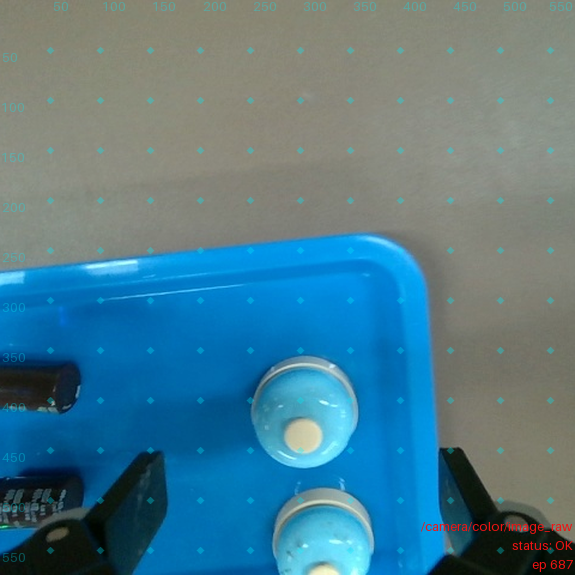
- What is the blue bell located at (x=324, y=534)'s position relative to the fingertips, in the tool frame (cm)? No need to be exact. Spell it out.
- one centimetre to the right / ten centimetres down / ten centimetres forward
